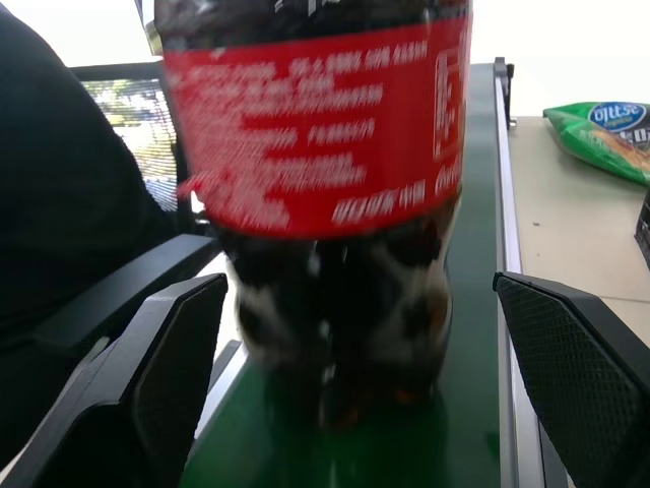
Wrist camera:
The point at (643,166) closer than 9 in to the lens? no
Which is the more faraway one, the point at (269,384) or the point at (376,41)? the point at (269,384)
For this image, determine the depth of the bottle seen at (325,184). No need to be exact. 3 in
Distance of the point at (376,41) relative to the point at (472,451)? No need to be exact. 4 in
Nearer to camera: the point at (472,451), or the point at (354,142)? the point at (354,142)
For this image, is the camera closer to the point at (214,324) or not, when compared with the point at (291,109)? no
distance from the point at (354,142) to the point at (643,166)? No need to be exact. 15 in
